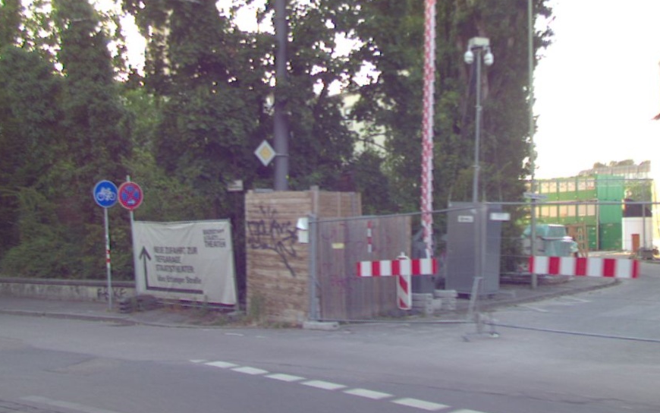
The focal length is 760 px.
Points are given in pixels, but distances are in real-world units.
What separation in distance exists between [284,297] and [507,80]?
1454 centimetres

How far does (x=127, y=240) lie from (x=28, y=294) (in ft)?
11.5

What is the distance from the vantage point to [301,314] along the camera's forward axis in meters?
14.2

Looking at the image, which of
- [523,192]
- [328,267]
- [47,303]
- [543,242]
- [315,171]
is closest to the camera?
[328,267]

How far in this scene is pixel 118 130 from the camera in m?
21.5

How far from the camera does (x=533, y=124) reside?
26427 millimetres

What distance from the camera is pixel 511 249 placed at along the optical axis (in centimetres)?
2217

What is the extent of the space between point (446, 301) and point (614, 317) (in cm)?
336

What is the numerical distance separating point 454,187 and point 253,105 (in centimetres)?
787

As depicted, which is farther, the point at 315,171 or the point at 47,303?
the point at 47,303

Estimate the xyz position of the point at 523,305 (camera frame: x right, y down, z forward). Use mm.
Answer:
(4891, 2423, 19026)

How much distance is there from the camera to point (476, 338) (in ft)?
39.3

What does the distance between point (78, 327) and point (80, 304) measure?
4.99 meters

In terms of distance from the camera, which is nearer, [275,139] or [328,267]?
[328,267]

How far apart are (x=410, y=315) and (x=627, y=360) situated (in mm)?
5952

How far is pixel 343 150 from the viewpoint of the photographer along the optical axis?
61.3ft

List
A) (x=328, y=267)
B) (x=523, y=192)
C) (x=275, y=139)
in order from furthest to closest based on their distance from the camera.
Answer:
1. (x=523, y=192)
2. (x=275, y=139)
3. (x=328, y=267)

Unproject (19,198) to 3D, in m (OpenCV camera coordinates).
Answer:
(-9.60, -0.24, 23.35)

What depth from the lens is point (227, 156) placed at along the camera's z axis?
1738cm

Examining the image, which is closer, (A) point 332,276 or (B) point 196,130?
(A) point 332,276

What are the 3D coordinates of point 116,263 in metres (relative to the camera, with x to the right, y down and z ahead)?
(-5.63, 1.45, 19.87)

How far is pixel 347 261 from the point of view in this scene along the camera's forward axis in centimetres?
1450

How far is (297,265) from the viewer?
46.8 ft
